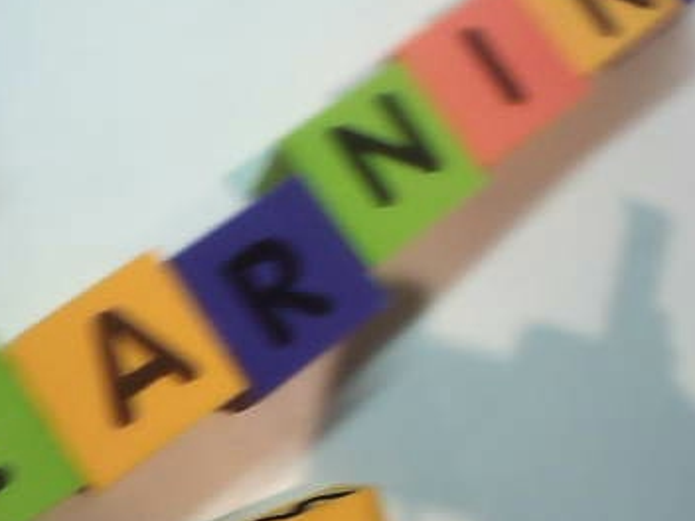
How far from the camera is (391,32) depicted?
351 millimetres

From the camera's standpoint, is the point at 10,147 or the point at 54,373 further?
the point at 10,147

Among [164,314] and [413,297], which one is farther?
[413,297]

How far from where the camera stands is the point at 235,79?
0.331m

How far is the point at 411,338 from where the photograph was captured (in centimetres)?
32.5

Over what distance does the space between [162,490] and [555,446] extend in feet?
0.466

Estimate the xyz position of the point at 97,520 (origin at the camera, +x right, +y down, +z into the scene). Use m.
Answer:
(-0.081, 0.084, 0.286)

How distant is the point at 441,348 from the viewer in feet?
1.072

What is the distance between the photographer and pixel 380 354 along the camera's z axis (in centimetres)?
32.1

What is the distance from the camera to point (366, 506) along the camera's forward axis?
0.258 meters

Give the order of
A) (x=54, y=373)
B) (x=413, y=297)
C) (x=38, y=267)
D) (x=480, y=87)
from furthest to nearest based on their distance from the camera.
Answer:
(x=413, y=297), (x=38, y=267), (x=480, y=87), (x=54, y=373)

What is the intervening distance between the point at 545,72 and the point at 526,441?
132 millimetres

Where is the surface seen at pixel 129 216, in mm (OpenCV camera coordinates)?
(-76, -16, 310)

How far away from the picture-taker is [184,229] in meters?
0.314

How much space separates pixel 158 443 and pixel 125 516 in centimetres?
6.8

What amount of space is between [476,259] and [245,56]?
11.5 cm

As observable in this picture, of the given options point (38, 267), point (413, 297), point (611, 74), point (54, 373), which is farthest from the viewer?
point (611, 74)

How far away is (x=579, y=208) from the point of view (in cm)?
35.3

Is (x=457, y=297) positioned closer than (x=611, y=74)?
Yes

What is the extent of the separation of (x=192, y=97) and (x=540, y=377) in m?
0.164

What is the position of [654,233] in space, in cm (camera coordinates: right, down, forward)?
(12.0, -1.0, 35.8)

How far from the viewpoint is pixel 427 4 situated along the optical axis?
357 millimetres

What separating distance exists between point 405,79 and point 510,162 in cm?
10.0
